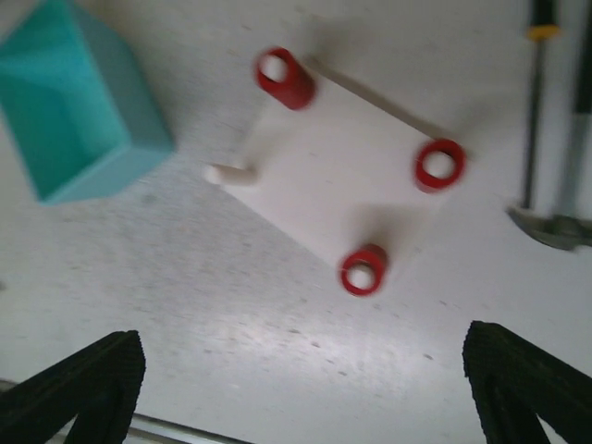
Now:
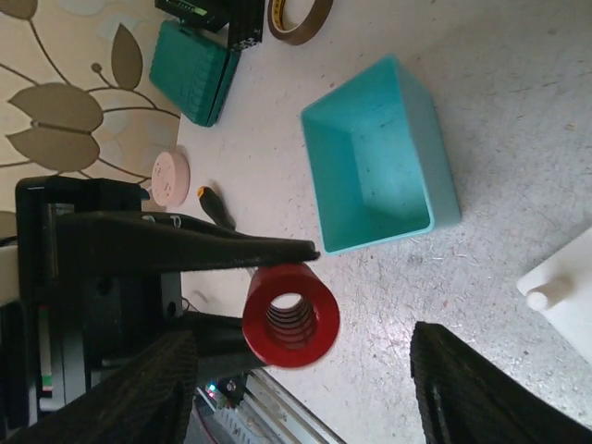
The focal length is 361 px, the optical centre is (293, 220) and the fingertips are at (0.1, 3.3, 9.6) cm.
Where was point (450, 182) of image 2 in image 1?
[156, 117]
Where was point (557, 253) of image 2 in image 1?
[241, 151]
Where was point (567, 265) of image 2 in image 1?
[249, 157]
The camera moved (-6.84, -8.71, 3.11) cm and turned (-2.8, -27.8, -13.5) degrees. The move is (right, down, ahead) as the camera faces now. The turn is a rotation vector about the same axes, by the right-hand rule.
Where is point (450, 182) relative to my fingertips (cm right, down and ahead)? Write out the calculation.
Match in image 1: (156, 117)
Lens distortion: small
Corrected for the turn = (156, 117) rotated by (2.8, 27.8, 13.5) degrees = (364, 94)
Parallax in y = 94 - 182 = -88 px
Pixels from centre = 94 - 220 = -126 px
Depth = (focal length * move down - pixels from centre * move ahead) / parallax = (361 * (-8.71) - (-126) * 3.11) / (-88) = (-3144.31 - (-391.86)) / (-88) = -2752.45 / (-88) = 31.3 cm
Right of the camera = (x - centre x) * depth / focal length = (450 - 293) * 31.3 / 361 = 13.6 cm
Down from the camera = (y - centre y) * depth / focal length = (182 - 220) * 31.3 / 361 = -3.3 cm
From the fingertips = (right, down, depth) - fingertips = (13.6, -3.3, 31.3) - (0.1, 3.3, 9.6) = (13.5, -6.6, 21.7) cm
Between the fingers? no
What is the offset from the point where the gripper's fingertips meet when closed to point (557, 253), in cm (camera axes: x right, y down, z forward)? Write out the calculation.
Match in image 1: (241, 151)
Lens distortion: small
Corrected for the turn = (241, 151) rotated by (2.8, 27.8, 13.5) degrees = (442, 138)
Parallax in x = 442 - 557 = -115 px
Pixels from centre = 442 - 293 = 149 px
Depth = (focal length * move right - pixels from centre * move ahead) / parallax = (361 * (-6.84) - 149 * 3.11) / (-115) = (-2469.24 - 463.39) / (-115) = -2932.63 / (-115) = 25.5 cm
Right of the camera ≈ 18.9 cm
Down from the camera ≈ 2.4 cm
From the fingertips = (right, down, depth) - fingertips = (18.9, 2.4, 25.5) - (0.1, 3.3, 9.6) = (18.8, -0.9, 15.9) cm
Between the fingers? no
